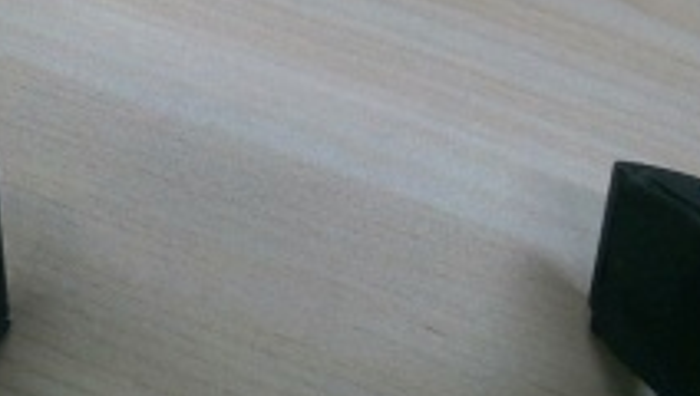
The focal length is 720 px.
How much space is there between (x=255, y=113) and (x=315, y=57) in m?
0.015

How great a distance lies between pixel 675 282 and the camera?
3.18 inches

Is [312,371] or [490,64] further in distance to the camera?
[490,64]

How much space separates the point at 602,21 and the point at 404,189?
0.051 m

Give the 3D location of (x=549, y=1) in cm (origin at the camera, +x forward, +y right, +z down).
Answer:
(13.4, 3.5, -3.5)

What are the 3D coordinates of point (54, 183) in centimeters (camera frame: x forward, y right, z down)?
(10.6, -4.6, -0.2)

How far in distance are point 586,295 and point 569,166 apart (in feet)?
0.068

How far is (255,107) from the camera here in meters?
0.117

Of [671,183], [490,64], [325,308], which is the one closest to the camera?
[671,183]

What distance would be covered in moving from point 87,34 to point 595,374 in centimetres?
9.5

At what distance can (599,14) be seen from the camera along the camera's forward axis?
0.439ft

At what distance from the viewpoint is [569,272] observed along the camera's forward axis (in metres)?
0.112

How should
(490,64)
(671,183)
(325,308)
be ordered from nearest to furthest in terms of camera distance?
(671,183) → (325,308) → (490,64)

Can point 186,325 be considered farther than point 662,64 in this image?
No

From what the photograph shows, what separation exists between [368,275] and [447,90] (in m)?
0.036

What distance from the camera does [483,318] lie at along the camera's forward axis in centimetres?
10.7

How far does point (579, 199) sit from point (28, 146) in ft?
0.284

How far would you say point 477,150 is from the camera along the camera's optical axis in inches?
4.68

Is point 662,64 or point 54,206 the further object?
point 662,64

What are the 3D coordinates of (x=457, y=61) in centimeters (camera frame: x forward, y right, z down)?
(12.6, 1.8, -2.4)

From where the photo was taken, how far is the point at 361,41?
12.5 cm

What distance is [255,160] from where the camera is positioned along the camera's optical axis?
0.369 feet

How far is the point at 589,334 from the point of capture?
0.109 meters
